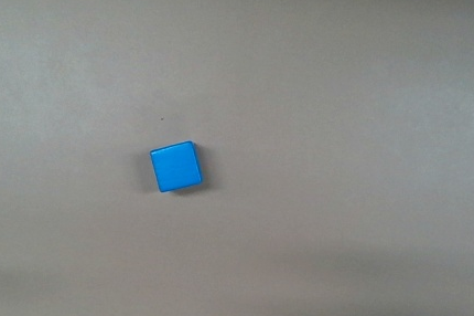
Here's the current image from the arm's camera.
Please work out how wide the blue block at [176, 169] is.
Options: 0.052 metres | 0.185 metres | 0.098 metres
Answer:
0.052 metres
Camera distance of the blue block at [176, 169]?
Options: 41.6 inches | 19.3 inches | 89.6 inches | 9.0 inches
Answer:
19.3 inches
